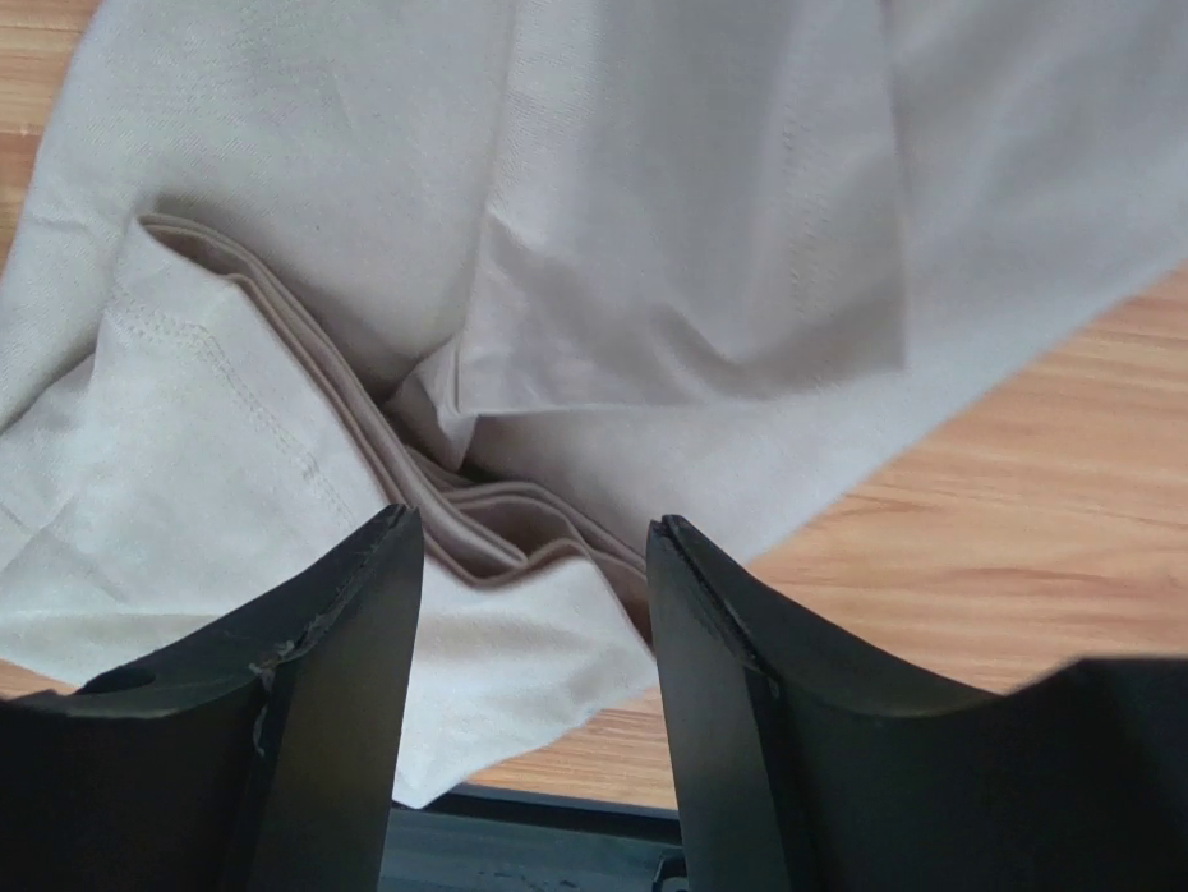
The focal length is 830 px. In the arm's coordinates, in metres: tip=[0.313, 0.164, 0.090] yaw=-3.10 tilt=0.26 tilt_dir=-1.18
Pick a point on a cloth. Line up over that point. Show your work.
Cloth: pixel (677, 219)
Going straight down, the gripper lands at: (553, 363)
Error right in the image ≈ 0.026 m
Error up in the image ≈ 0.032 m
Image right, in the arm's axes = (cos(yaw), sin(yaw)) = (cos(-3.10), sin(-3.10)) = (-0.999, -0.042)
Image up, in the arm's axes = (-sin(yaw), cos(yaw)) = (0.042, -0.999)
Move = error right * image right + error up * image up = 0.026 * (-0.999, -0.042) + 0.032 * (0.042, -0.999) = (-0.025, -0.033) m
New position = tip + move = (0.313, 0.164) + (-0.025, -0.033) = (0.288, 0.131) m
Length of the move = sqrt((-0.025)^2 + (-0.033)^2) = 0.041 m
Lined up before moving (within 0.02 m)? 0.041 >= 0.02, so no
